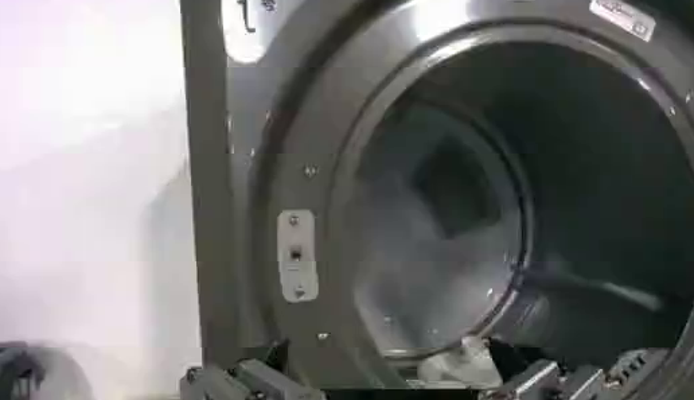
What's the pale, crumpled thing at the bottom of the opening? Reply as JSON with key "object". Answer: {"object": "cloth"}
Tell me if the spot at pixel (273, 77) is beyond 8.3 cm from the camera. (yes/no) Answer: yes
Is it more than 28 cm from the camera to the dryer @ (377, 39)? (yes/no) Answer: no
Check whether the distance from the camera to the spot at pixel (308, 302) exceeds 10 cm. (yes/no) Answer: yes
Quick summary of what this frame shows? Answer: A wrist-camera view into the open drum of a grey front-loading laundry machine, with gripper parts along the bottom edge and a white surface on the left.
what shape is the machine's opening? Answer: It's round.
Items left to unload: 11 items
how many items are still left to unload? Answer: 11 items
